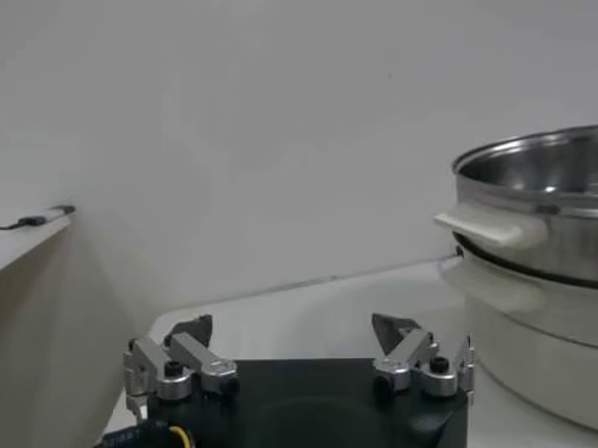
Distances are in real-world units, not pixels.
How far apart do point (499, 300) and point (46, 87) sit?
0.667 metres

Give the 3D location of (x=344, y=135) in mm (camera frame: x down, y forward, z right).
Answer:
(-142, 650, 71)

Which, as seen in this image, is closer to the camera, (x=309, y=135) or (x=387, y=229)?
(x=309, y=135)

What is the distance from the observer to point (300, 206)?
2.225 feet

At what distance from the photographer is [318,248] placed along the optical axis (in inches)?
27.67

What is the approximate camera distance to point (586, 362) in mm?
340

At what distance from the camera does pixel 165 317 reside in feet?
2.253

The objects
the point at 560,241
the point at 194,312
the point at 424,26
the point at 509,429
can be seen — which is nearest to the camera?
the point at 560,241

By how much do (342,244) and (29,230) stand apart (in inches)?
19.47

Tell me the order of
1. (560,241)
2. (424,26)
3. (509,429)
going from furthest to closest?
1. (424,26)
2. (509,429)
3. (560,241)

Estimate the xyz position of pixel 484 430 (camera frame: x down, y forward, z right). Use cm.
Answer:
(19.2, 38.0, 17.2)

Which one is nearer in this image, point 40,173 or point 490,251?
point 490,251

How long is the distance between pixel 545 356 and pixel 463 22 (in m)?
0.487

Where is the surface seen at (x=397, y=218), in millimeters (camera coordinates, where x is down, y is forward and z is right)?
(-9, 699, 168)

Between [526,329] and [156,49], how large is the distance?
59.1cm

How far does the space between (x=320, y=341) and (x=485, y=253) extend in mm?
255

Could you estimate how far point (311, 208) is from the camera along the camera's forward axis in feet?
2.235

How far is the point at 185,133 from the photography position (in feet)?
2.059

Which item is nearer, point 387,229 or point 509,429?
point 509,429

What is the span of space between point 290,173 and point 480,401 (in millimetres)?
412

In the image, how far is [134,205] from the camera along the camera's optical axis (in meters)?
0.654

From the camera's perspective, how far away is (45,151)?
0.616m

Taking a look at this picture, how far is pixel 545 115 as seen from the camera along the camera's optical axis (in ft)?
2.187
